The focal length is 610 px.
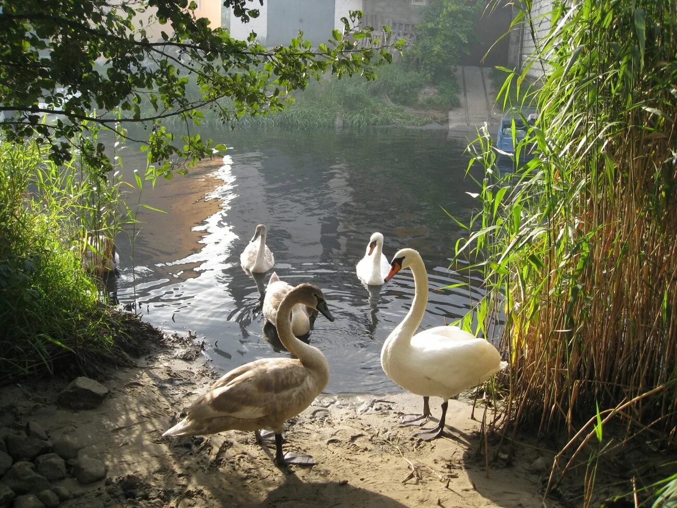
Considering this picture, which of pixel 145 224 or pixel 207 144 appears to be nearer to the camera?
pixel 207 144

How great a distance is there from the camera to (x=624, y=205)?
3.45 meters

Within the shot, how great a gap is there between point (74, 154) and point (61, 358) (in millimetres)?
2404

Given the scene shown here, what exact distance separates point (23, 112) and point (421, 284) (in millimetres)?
3137

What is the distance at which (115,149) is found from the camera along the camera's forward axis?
6.57 m

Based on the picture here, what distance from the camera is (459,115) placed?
2188 centimetres

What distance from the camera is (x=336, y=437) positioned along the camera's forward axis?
439 centimetres

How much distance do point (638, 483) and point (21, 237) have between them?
15.0ft

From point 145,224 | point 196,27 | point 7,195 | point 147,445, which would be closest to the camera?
point 196,27

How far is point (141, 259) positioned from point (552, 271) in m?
6.69

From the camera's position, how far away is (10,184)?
16.3ft

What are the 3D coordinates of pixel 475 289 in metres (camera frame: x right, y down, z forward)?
(1.75, 0.46, 7.79)

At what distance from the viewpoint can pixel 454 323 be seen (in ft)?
17.9

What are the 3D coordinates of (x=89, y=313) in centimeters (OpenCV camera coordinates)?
(-203, 49, 495)

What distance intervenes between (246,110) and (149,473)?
7.68ft

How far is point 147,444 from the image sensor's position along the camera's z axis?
3.92 metres

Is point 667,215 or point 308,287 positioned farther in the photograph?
point 308,287

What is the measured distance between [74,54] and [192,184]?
10828mm

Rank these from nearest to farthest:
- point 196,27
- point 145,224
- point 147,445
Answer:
point 196,27, point 147,445, point 145,224

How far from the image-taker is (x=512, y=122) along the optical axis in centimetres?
392

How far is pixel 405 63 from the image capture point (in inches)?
993

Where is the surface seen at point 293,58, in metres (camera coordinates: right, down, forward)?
(-0.27, -1.18, 3.67)

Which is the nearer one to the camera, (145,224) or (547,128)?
(547,128)
